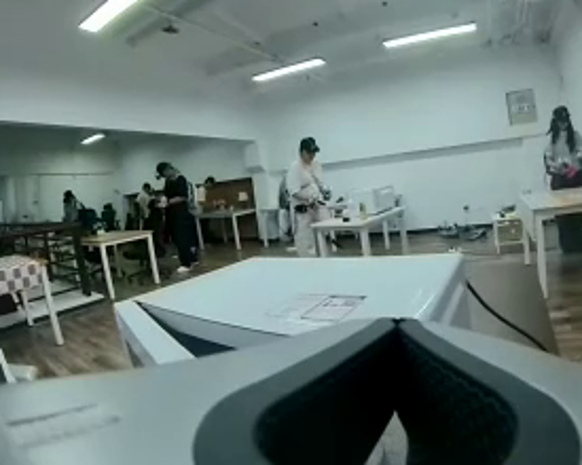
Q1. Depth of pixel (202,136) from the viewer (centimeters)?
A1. 529.8

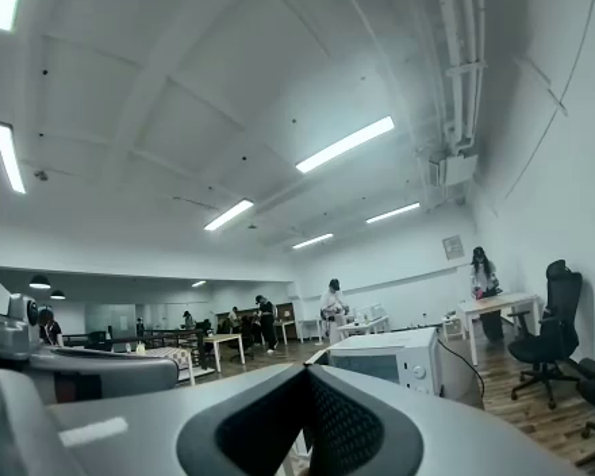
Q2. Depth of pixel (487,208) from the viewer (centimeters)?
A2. 293.0

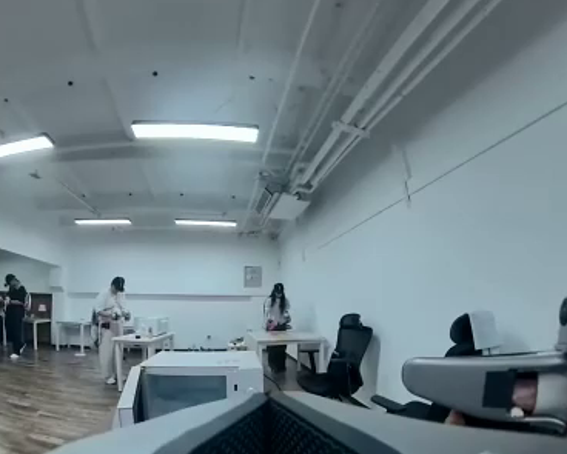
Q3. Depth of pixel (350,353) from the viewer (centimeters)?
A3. 210.8

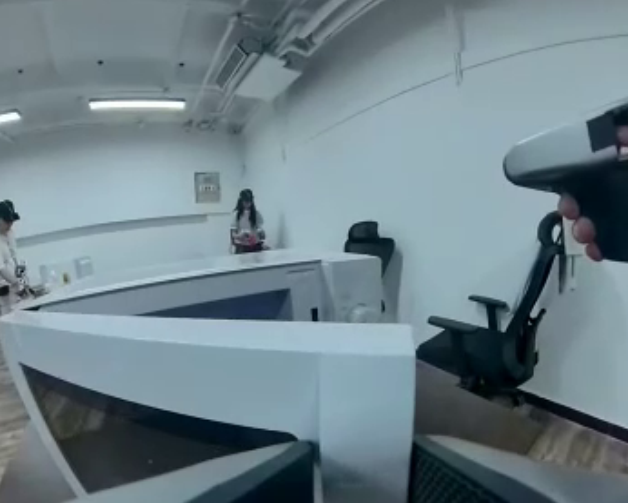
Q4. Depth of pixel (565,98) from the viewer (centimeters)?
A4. 107.3

